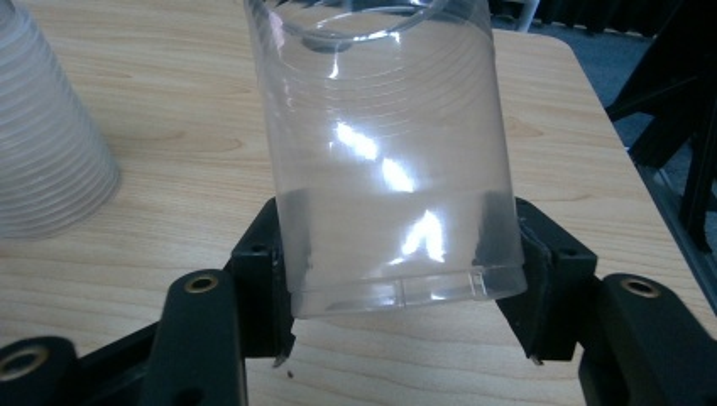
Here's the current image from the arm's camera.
Find the depth of the spot at pixel (442, 60). Measure in inches.

2.8 in.

Compute the norm of the vector from the spot at pixel (428, 131) to the spot at pixel (597, 170). Measure in inches.

9.5 in.

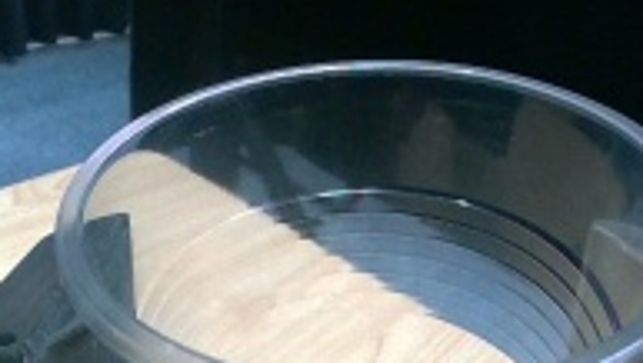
Find the depth of the spot at pixel (358, 11). Measure in inches.

51.9 in.

Compute the norm of the vector from the spot at pixel (248, 264) to the spot at pixel (321, 204). Measure in inches.

0.7 in.

